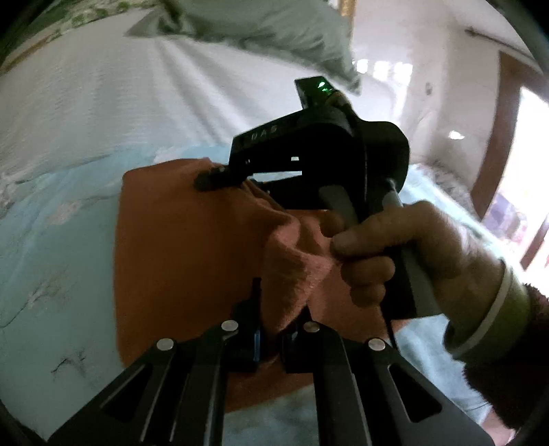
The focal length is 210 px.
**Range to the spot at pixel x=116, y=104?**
297 mm

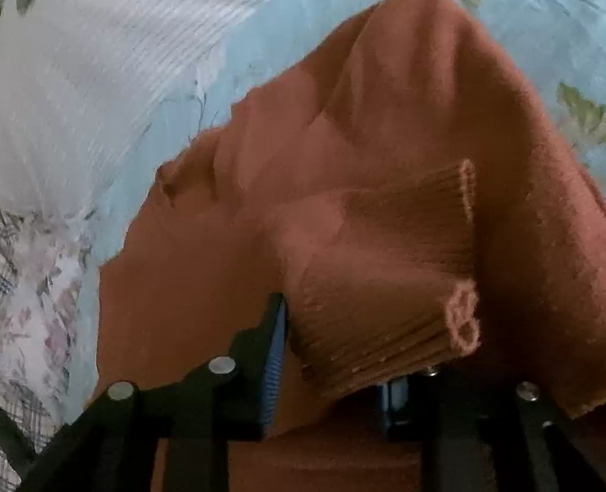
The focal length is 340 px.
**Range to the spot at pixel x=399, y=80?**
134 mm

